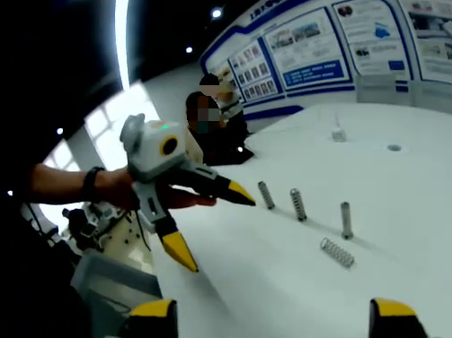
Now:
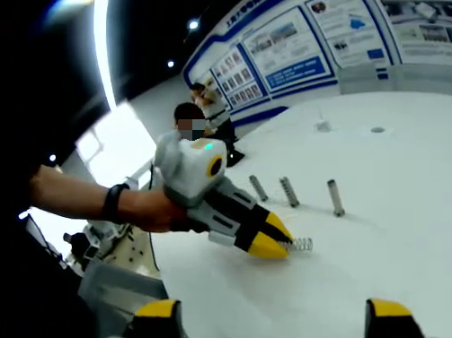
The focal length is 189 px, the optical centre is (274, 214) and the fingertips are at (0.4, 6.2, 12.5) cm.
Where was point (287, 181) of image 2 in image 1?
[298, 194]
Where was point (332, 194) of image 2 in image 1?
[343, 216]
